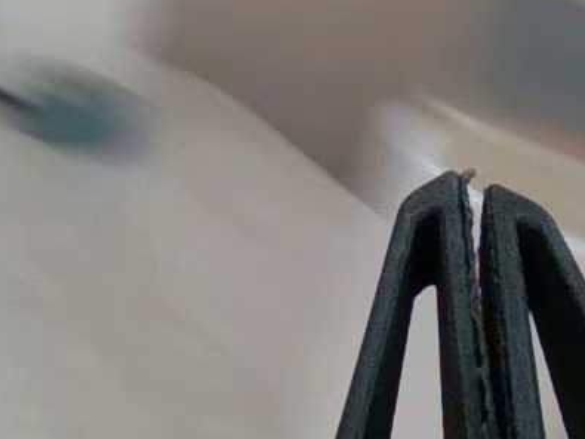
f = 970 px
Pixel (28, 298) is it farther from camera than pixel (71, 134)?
No.
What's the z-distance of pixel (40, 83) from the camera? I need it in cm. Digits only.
115.5
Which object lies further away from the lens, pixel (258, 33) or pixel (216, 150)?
pixel (258, 33)
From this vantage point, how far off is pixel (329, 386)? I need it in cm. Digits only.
52.4
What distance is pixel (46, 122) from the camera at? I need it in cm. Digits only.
110.5
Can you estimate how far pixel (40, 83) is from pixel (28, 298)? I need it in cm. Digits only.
44.1
